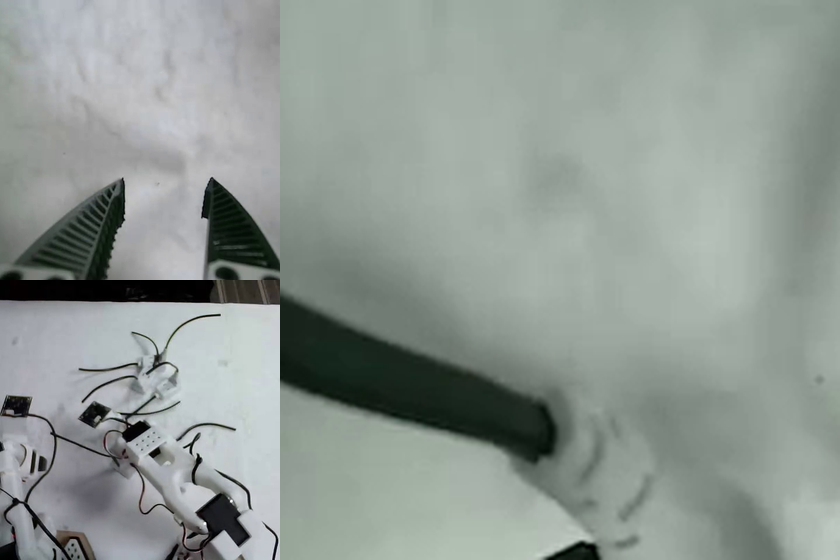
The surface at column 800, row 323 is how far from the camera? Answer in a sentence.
From where the picture was taken, the surface at column 800, row 323 is about 12.3 centimeters away.
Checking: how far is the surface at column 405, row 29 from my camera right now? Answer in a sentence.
From the viewpoint of this photo, the surface at column 405, row 29 is 12.0 centimeters away.
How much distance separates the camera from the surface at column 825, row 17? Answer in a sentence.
From the lens, the surface at column 825, row 17 is about 11.6 centimeters away.
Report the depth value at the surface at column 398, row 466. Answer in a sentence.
The range from the camera to the surface at column 398, row 466 is 13.1 centimeters.
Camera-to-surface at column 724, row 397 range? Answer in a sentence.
Looking through the camera, the surface at column 724, row 397 is about 12.6 centimeters away.
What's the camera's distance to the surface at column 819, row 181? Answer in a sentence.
Seen from the camera, the surface at column 819, row 181 lies at a depth of 12.0 centimeters.
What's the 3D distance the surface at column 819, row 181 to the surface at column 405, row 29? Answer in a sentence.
Between the surface at column 819, row 181 and the surface at column 405, row 29, the distance is 4.1 centimeters.
